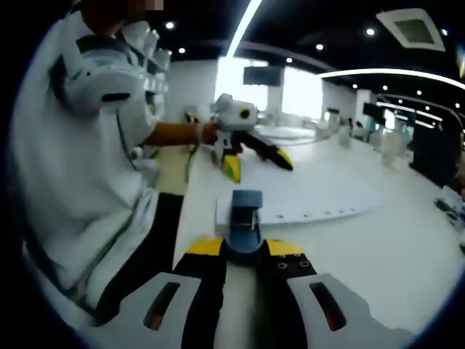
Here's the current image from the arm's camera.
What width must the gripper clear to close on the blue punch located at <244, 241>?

About 25 millimetres.

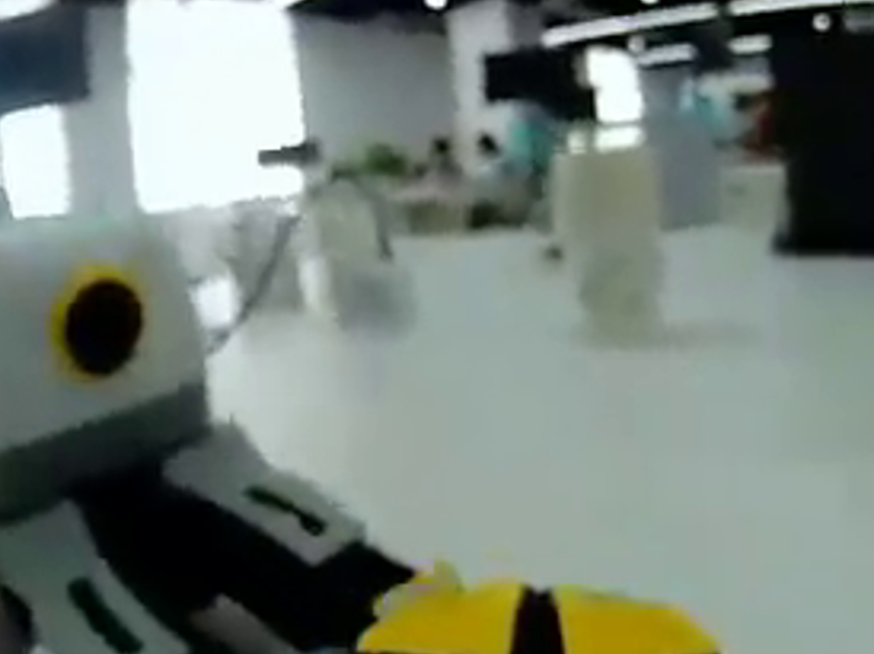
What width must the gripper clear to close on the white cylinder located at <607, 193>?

About 67 millimetres.

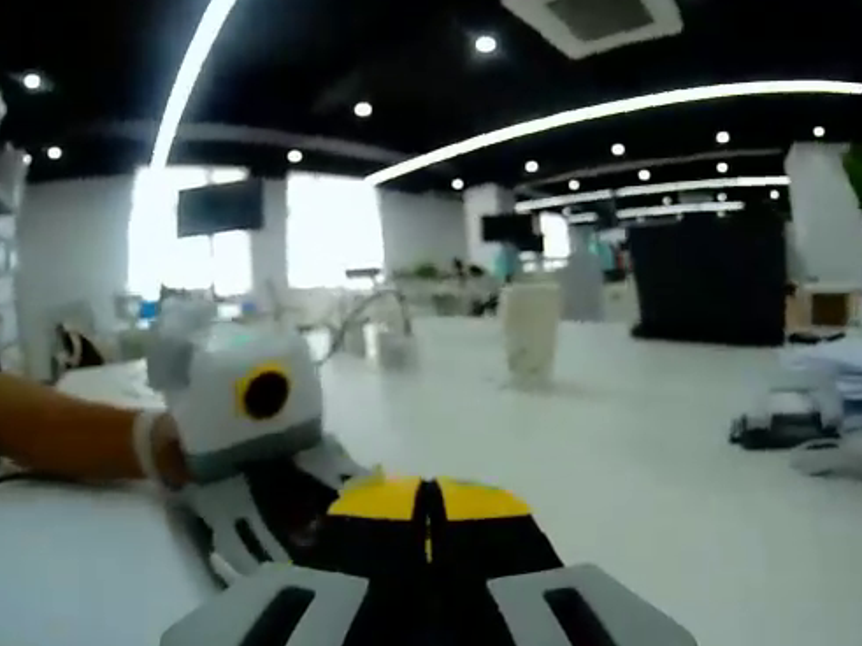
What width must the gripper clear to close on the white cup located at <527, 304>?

About 61 millimetres.

